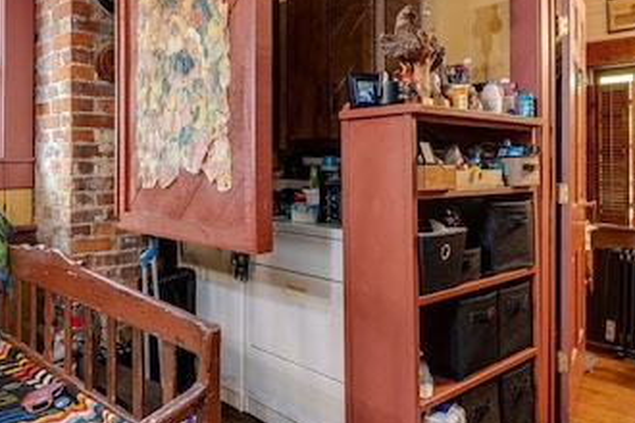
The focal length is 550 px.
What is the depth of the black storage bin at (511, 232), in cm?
221.9
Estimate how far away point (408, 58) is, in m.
2.004
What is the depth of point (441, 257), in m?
1.901
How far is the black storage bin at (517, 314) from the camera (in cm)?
224.0
